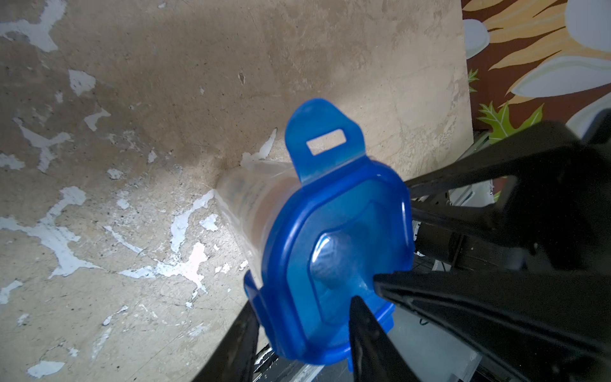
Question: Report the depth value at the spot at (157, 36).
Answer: 16.4 centimetres

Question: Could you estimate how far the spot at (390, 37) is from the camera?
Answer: 29.3 centimetres

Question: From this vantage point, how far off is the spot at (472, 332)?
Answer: 8.8 centimetres

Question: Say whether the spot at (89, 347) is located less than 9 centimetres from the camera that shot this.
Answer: No

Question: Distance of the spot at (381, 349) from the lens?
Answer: 6.6 centimetres

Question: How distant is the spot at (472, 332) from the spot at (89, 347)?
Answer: 25.3 centimetres

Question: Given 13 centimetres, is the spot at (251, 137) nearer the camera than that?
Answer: No

